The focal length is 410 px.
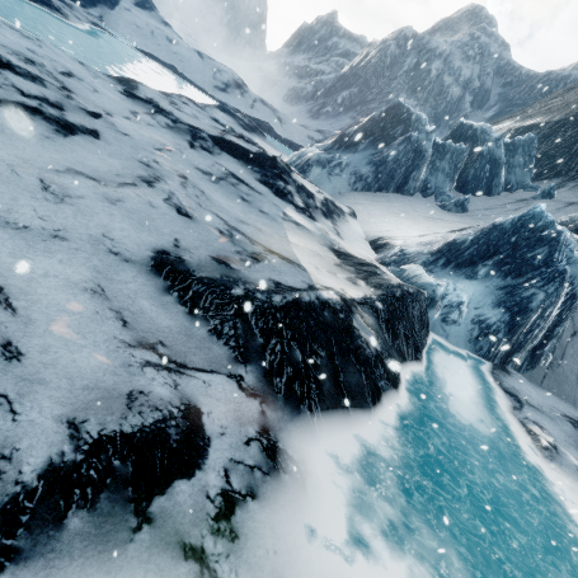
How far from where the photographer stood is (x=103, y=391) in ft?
14.3

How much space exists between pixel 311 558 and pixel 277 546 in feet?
1.72

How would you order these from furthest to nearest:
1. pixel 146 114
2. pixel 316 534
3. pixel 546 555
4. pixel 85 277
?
pixel 146 114 > pixel 546 555 > pixel 85 277 > pixel 316 534

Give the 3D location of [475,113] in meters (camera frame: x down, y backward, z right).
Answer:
(-28.80, -71.84, 30.70)

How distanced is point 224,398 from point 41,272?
314 centimetres

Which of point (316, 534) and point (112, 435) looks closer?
point (112, 435)

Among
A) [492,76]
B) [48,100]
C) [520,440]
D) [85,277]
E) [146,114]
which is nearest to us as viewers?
[85,277]

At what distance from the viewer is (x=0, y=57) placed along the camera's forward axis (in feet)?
34.6

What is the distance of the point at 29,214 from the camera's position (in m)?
6.45

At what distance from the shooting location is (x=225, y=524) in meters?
4.14

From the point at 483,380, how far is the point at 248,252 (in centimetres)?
1024

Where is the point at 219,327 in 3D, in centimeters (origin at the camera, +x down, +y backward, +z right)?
(66, -677, -120)

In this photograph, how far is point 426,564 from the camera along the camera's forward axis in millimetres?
5876

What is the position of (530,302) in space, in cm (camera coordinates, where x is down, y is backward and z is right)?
(66, -1759, 997)

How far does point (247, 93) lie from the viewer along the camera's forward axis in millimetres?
47942

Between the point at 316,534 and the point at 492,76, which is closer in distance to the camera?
the point at 316,534

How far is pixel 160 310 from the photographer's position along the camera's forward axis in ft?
21.7

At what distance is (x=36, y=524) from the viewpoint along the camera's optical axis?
311 cm

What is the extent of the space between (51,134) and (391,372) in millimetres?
9964

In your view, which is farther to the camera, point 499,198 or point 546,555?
point 499,198

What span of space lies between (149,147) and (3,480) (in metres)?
11.8

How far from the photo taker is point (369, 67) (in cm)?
7062

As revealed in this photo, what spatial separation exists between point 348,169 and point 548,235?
12.8 metres
